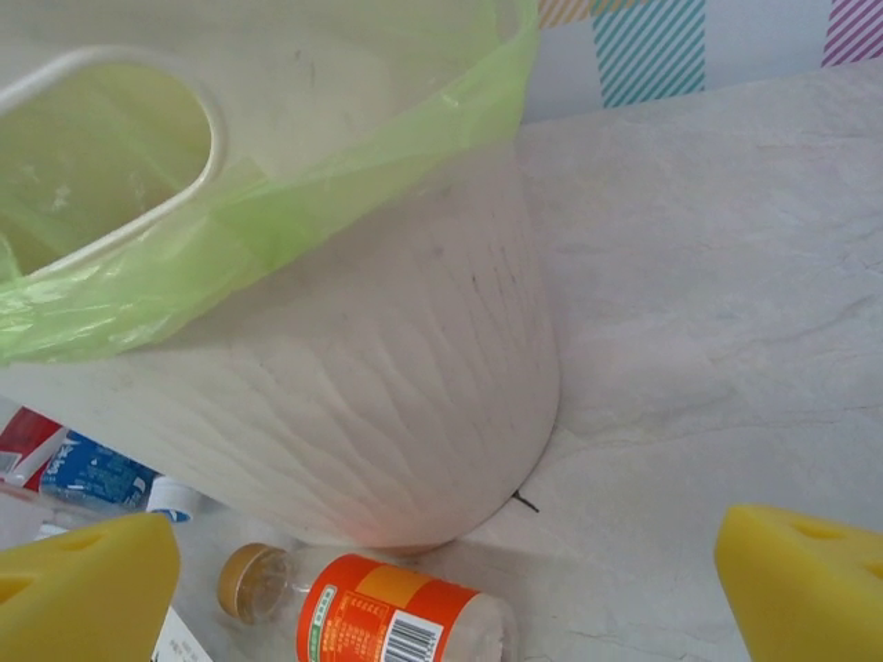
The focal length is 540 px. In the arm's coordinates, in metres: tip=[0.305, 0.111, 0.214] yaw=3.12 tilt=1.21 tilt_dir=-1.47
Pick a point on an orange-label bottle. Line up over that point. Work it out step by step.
Orange-label bottle: pixel (393, 624)
Going straight down, the gripper lands: below the image
Error right in the image ≈ -0.070 m
Error up in the image ≈ 0.025 m
Image right, in the arm's axes = (cos(yaw), sin(yaw)) = (cos(3.12), sin(3.12)) = (-1.000, 0.022)
Image up, in the arm's axes = (-sin(yaw), cos(yaw)) = (-0.022, -1.000)
Move = error right × image right + error up × image up = -0.070 × (-1.000, 0.022) + 0.025 × (-0.022, -1.000) = (0.069, -0.027) m
Goal = tip + move = (0.305, 0.111) + (0.069, -0.027) = (0.374, 0.084) m
Distance to move = √(0.069² + (-0.027)²) = 0.074 m
Lined up before the move (within 0.02 m)? 0.074 ≥ 0.02, so no
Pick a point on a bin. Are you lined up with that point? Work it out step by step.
Bin: pixel (414, 374)
Going straight down, the gripper lands: below the image
Error right in the image ≈ -0.029 m
Error up in the image ≈ 0.082 m
Image right, in the arm's axes = (cos(yaw), sin(yaw)) = (cos(3.12), sin(3.12)) = (-1.000, 0.022)
Image up, in the arm's axes = (-sin(yaw), cos(yaw)) = (-0.022, -1.000)
Move = error right × image right + error up × image up = -0.029 × (-1.000, 0.022) + 0.082 × (-0.022, -1.000) = (0.027, -0.083) m
Goal = tip + move = (0.305, 0.111) + (0.027, -0.083) = (0.332, 0.028) m
Distance to move = √(0.027² + (-0.083)²) = 0.087 m
Lined up (within 0.02 m)? 0.087 ≥ 0.02, so no
